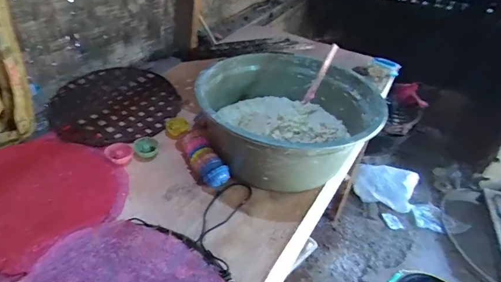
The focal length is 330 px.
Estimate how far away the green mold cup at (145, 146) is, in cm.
80.2
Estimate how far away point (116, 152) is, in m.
0.77
